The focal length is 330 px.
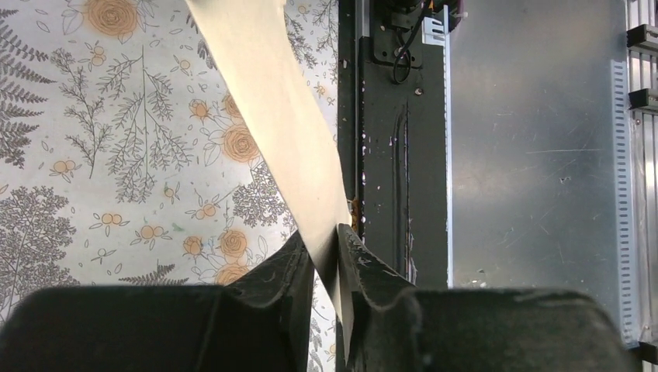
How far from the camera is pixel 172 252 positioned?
329 millimetres

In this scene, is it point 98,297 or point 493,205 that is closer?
point 98,297

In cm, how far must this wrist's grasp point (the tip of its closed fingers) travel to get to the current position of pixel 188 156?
24.2

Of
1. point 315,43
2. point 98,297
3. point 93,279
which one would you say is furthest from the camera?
point 315,43

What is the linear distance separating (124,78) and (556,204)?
1.937ft

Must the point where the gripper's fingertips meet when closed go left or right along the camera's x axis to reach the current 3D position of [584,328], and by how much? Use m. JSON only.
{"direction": "right", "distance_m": 0.026}

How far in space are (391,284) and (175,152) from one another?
31.2 centimetres

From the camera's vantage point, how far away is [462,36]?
45.9 centimetres

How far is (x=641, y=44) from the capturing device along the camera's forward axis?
0.57m

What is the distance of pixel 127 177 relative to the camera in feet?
1.05

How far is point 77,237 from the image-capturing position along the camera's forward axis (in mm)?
303

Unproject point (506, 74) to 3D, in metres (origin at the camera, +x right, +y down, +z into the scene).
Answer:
(0.256, -0.169, 0.482)

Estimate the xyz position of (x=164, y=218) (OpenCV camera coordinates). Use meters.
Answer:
(-0.164, 0.028, 0.328)

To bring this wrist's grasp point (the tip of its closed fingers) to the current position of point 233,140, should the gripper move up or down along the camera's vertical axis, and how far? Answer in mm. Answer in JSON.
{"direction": "up", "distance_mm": 71}

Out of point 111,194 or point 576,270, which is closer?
point 111,194

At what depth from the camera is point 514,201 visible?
47.5cm

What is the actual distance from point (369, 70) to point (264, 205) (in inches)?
8.20

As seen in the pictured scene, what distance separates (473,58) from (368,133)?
202mm

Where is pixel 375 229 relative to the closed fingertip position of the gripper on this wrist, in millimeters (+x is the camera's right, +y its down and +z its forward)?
(57, 30, 253)

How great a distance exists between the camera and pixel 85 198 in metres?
0.31

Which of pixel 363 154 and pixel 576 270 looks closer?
pixel 363 154

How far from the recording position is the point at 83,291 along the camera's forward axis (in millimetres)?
34

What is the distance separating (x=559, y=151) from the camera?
0.51 meters

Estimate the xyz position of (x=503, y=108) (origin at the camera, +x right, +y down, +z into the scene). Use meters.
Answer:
(0.250, -0.118, 0.478)

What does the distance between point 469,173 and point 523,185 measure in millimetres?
100

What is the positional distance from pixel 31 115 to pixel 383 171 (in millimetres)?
355

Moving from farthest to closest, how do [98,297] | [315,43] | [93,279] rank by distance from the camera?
[315,43]
[93,279]
[98,297]
